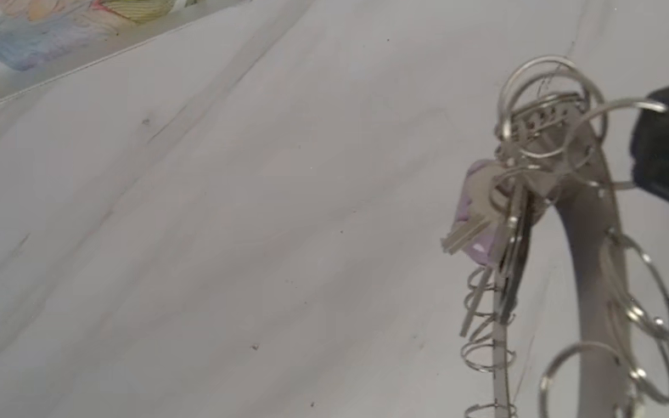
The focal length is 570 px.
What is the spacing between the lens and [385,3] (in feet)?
1.820

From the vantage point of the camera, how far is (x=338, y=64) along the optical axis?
20.19 inches

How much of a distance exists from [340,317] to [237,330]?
6.8 cm

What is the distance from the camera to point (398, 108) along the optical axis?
0.484 metres

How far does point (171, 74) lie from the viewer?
0.507 meters

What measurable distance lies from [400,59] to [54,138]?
0.939 ft

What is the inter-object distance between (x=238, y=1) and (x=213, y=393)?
34.7 centimetres

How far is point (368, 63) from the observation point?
0.513 m

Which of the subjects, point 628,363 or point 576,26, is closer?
point 628,363

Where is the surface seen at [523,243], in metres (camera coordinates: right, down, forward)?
(0.051, 0.009, 0.148)

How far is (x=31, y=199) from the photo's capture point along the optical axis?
44.1cm

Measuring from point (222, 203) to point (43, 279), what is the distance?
0.417 ft

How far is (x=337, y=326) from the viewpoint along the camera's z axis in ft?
1.247

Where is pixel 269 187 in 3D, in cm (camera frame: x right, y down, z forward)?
(-4.6, -1.4, 44.3)

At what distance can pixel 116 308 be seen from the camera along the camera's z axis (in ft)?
1.286

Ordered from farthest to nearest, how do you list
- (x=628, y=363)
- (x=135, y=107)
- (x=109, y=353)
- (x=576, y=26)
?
1. (x=576, y=26)
2. (x=135, y=107)
3. (x=109, y=353)
4. (x=628, y=363)

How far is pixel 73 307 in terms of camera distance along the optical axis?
1.292 feet

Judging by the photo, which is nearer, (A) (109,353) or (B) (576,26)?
(A) (109,353)

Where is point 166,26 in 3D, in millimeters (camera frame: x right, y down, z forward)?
(-146, -149, 546)

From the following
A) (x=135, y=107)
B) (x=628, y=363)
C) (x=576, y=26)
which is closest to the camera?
(x=628, y=363)

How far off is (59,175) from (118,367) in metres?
0.157

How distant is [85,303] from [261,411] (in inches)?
5.48
